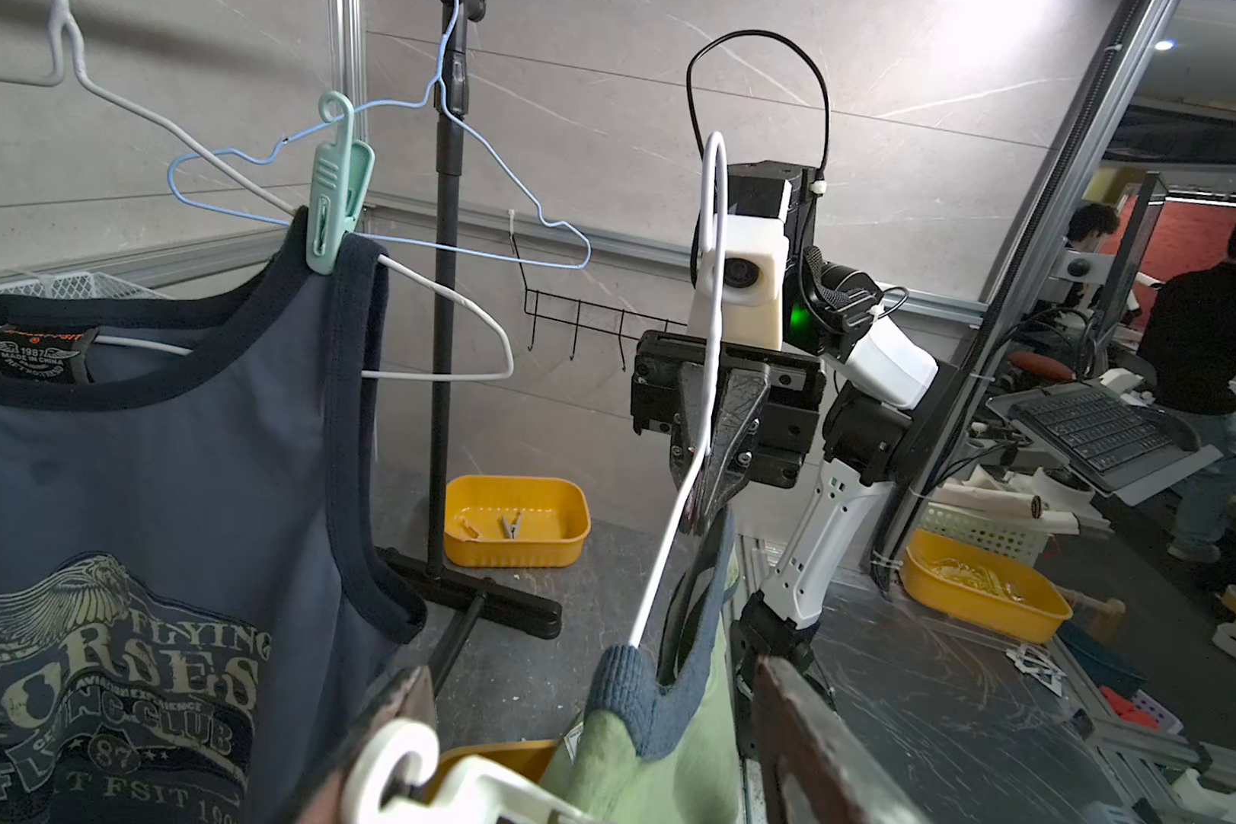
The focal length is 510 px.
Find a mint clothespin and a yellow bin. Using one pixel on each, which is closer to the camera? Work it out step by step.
Mint clothespin: at (342, 156), depth ~ 21.7 cm
Yellow bin: at (494, 506), depth ~ 93.3 cm
Depths: 21.7 < 93.3
Answer: mint clothespin
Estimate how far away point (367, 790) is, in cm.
6.7
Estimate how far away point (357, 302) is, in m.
0.251
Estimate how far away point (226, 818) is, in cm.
35.7
